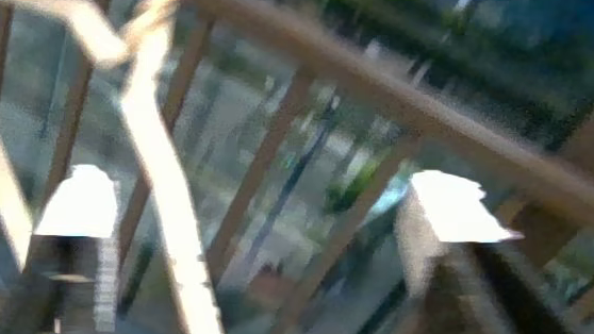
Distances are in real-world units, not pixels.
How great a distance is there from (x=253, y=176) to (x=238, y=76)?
4.87 inches

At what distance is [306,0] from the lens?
738 mm

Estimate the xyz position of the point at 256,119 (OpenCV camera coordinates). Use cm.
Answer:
(-4.9, -5.4, 80.1)

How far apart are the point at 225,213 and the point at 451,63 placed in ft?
1.083

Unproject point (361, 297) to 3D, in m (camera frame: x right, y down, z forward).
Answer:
(0.079, 0.165, 0.879)

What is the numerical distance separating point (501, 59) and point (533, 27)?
4.1cm

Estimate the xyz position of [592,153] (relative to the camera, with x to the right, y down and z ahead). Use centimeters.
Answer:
(27.8, -1.1, 69.7)

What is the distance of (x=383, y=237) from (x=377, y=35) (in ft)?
0.756

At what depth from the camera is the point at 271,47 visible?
0.726 meters

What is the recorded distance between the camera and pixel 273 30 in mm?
711

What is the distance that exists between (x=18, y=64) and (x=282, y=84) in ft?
1.241

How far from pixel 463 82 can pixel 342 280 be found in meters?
0.291

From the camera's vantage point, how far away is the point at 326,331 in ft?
3.045

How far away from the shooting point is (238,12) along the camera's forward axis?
717mm

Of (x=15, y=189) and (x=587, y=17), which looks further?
(x=15, y=189)

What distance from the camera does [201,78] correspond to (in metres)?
0.800

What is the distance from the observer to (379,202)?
0.788 meters

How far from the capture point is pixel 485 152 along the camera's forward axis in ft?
2.285

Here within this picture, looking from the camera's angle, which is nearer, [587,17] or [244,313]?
[587,17]

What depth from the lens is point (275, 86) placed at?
0.769m
